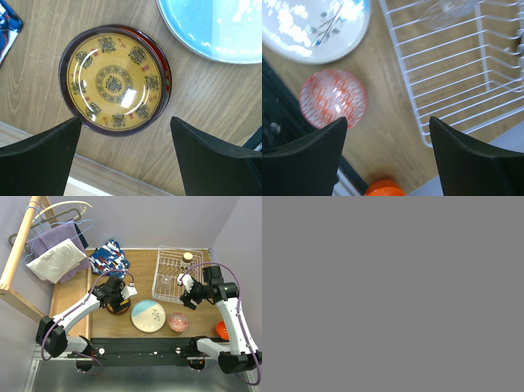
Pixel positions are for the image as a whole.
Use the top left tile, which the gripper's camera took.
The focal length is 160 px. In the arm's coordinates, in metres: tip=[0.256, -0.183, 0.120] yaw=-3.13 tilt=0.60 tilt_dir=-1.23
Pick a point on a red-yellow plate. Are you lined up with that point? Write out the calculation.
Red-yellow plate: at (115, 79)
Spot straight below the gripper: (140, 96)
Offset right in the image: about -0.035 m
Offset up in the image: about 0.022 m
Image right, in the arm's axes = (cos(yaw), sin(yaw)) = (cos(-3.13), sin(-3.13)) = (-1.000, -0.012)
Image up, in the arm's axes = (-sin(yaw), cos(yaw)) = (0.012, -1.000)
Move = offset right * image right + offset up * image up = -0.035 * (-1.000, -0.012) + 0.022 * (0.012, -1.000) = (0.035, -0.022) m
New position = tip + move = (0.256, -0.183) + (0.035, -0.022) = (0.291, -0.205) m
Distance to move = sqrt(0.035^2 + (-0.022)^2) = 0.041 m
Lined up (within 0.02 m)? 0.041 >= 0.02, so no
